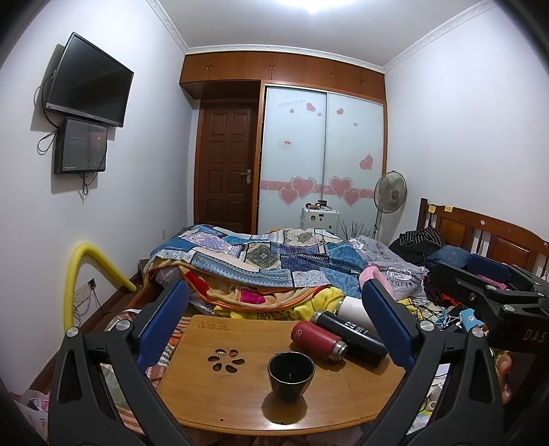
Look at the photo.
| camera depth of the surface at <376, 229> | 209.2 centimeters |
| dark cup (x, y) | <291, 375> |
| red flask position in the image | <317, 337> |
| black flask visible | True |
